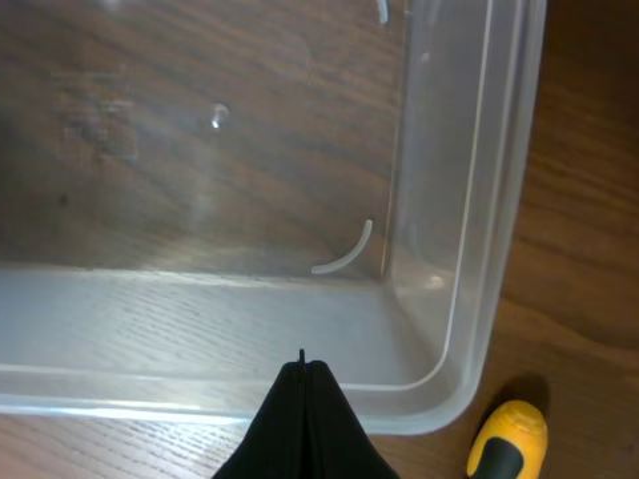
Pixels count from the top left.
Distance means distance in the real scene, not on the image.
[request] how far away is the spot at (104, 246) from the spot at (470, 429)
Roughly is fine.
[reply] roughly 0.22 meters
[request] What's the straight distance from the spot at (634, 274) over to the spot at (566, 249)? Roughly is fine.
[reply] roughly 0.04 meters
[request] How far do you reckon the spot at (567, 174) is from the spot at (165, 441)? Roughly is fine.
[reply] roughly 0.25 meters
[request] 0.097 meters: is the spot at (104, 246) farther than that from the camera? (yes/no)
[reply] yes
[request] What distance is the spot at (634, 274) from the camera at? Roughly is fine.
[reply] roughly 0.22 meters
